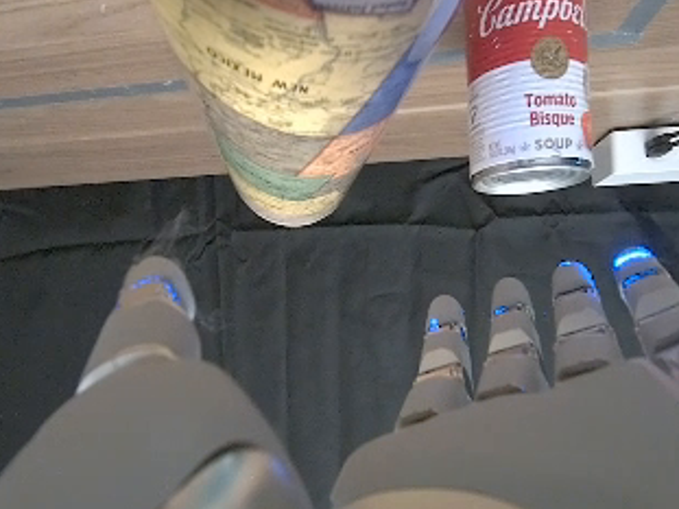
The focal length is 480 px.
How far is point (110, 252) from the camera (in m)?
0.787
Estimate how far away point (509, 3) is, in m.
0.249
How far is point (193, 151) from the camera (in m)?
0.549
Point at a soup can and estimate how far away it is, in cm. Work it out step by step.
Pixel: (527, 31)
Endpoints: (468, 77), (586, 71)
Size in pixels = √((586 - 468)² + (77 - 71)²) = 118 px
Actual size ≈ 6.0 cm
Depth = focal length × actual size / size in pixels = 480 × 6.0 / 118 = 24.4 cm
